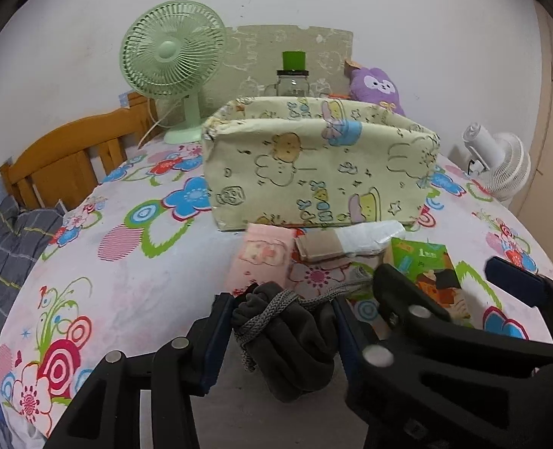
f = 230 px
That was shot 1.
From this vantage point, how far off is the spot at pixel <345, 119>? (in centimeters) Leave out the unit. 28.4
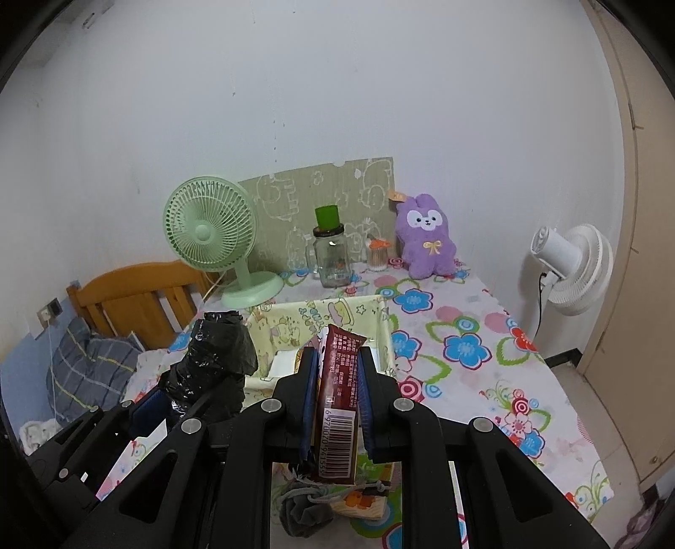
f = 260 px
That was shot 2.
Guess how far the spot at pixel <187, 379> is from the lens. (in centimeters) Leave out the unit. 11.6
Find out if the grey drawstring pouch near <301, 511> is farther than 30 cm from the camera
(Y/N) N
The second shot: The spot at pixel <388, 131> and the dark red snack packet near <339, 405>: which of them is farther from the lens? spot at pixel <388, 131>
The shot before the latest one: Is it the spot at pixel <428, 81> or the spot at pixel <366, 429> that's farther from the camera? spot at pixel <428, 81>
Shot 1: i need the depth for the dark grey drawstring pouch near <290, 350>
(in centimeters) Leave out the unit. 8.9
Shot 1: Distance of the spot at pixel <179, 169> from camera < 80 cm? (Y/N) Y
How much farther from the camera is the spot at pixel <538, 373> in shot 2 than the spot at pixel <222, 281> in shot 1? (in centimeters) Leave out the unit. 11.9
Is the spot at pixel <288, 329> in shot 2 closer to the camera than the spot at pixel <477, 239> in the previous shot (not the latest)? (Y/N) N
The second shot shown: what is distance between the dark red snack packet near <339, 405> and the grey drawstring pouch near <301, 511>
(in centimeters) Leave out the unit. 17.1
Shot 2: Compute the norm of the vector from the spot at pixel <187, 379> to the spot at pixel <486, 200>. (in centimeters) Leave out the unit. 80.9
